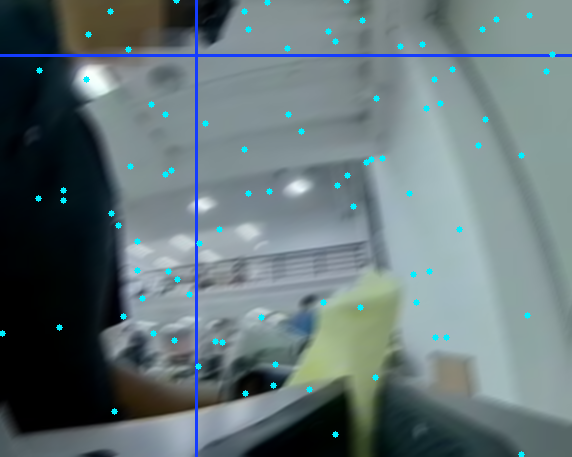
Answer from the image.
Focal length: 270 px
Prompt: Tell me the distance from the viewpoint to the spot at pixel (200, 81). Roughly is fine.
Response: Around 6 feet.

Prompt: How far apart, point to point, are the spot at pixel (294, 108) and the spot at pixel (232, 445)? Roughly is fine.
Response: Around 8 feet.

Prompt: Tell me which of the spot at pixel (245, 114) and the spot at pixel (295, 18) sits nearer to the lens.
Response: The spot at pixel (295, 18).

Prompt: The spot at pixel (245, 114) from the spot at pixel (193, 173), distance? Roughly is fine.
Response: Around 2 feet.

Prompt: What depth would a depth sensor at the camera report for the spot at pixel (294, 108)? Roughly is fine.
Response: Around 7 feet.

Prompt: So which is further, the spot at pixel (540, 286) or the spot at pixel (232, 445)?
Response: The spot at pixel (540, 286).

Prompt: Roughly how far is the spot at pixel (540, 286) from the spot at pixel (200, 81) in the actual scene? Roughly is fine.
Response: Around 7 feet.

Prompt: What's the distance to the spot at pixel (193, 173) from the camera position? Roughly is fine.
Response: Around 8 feet.

